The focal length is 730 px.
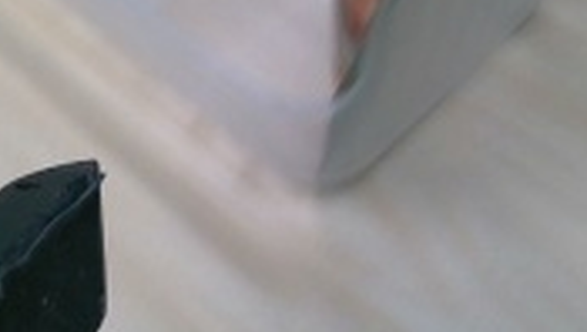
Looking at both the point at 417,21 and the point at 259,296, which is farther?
the point at 259,296

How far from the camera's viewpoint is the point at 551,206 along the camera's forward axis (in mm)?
219

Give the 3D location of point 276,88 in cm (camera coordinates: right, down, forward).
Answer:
(-0.6, -2.6, 24.5)

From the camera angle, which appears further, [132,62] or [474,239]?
[132,62]

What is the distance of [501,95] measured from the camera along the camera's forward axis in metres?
0.242

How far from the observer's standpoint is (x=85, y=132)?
0.240 metres

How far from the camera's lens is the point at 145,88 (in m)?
0.249

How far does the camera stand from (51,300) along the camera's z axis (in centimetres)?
7.9

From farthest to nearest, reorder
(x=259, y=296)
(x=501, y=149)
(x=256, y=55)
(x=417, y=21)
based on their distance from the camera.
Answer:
(x=256, y=55), (x=501, y=149), (x=259, y=296), (x=417, y=21)

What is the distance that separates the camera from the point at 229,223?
21.9 cm

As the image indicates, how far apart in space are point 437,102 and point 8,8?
0.162m

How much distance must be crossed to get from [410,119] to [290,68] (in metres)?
0.049

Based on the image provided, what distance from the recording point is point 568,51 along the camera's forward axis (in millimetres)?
251

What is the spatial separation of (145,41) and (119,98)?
0.034 metres

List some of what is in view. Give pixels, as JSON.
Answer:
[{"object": "clear plastic tub", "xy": [427, 15]}]

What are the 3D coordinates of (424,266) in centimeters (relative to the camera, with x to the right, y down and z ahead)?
(3.7, 2.9, 20.9)

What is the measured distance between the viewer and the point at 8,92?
9.85 inches

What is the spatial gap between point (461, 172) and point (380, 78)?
58 mm
